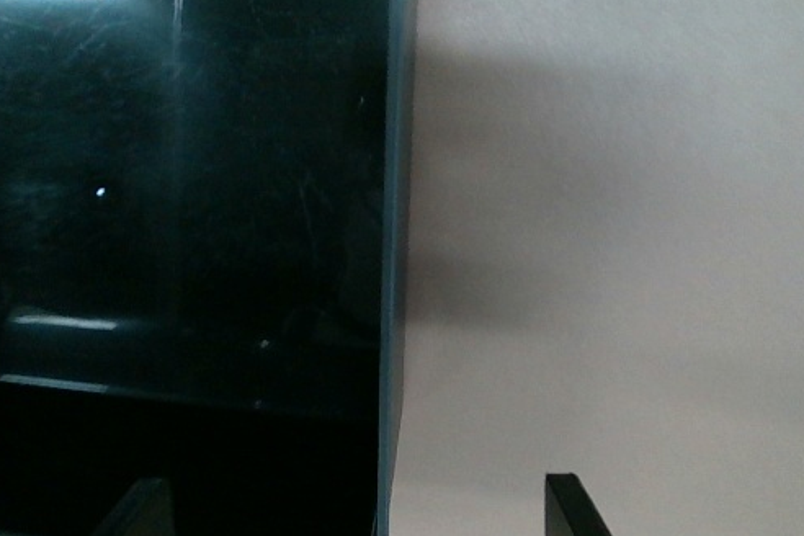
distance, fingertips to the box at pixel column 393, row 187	8.5cm
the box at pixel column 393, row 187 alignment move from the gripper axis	right: 0.9cm; up: 7.6cm
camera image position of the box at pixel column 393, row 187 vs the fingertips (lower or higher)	higher
